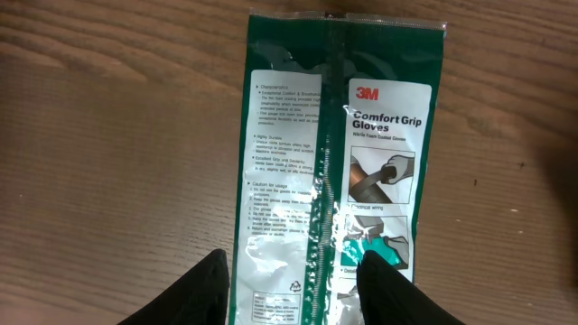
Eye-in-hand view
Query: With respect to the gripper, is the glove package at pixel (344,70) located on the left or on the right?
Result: In this image, the glove package at pixel (344,70) sits on the gripper's right.
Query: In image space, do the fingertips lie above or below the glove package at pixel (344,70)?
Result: In the shot, the fingertips are below the glove package at pixel (344,70).
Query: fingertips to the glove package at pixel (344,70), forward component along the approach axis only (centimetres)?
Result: For the fingertips to be even with the glove package at pixel (344,70), the arm must advance 13.8 centimetres.
